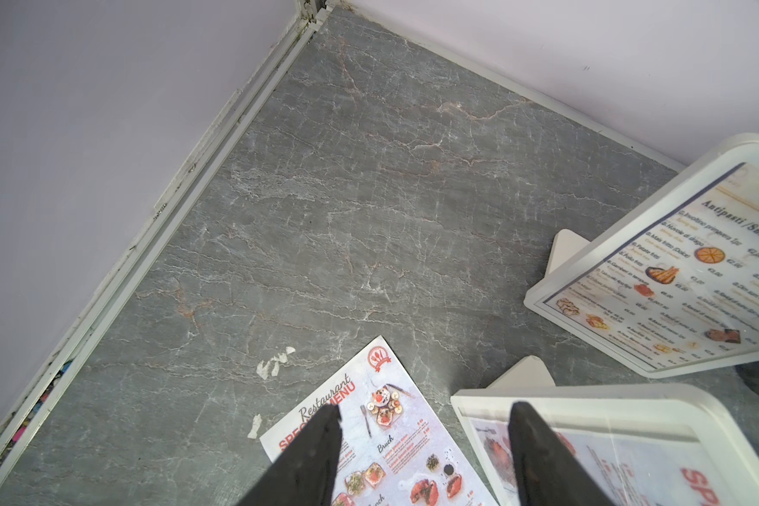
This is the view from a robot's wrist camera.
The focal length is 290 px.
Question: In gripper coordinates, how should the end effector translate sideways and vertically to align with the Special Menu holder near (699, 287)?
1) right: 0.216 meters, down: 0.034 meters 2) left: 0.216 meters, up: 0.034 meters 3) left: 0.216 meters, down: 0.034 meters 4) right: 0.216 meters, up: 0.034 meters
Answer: 1)

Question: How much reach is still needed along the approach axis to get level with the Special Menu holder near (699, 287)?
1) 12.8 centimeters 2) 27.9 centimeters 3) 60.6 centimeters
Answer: 1)

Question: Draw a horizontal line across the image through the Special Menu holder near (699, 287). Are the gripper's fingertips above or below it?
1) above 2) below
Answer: 2)

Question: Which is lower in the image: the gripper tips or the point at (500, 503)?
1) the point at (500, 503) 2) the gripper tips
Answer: 1)

